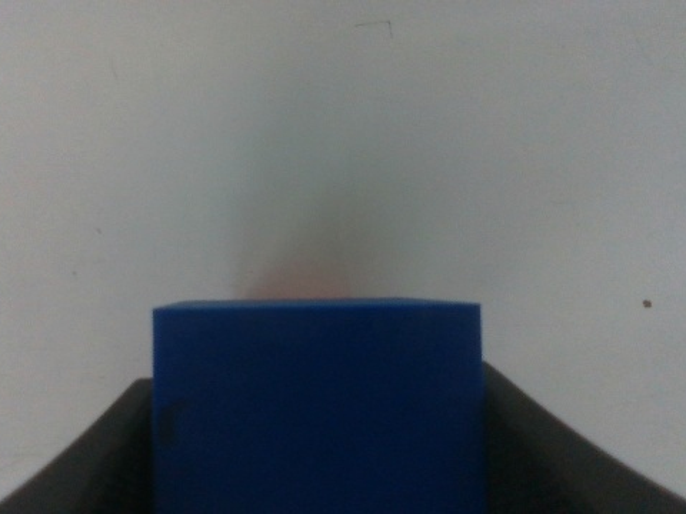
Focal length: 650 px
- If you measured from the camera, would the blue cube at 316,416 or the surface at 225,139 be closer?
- The blue cube at 316,416 is the nearer one.
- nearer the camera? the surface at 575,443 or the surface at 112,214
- I'd say the surface at 575,443.
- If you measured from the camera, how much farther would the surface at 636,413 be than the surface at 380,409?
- Depth difference is 15.3 centimeters.
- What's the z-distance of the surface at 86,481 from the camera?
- Close to 8.0 centimeters.
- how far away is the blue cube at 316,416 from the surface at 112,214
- I'd say 17.9 centimeters.
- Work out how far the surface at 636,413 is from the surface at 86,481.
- Approximately 24.0 centimeters.
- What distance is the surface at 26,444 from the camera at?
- It's roughly 25.4 centimeters from the lens.
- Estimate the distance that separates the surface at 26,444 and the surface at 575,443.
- They're about 23.3 centimeters apart.
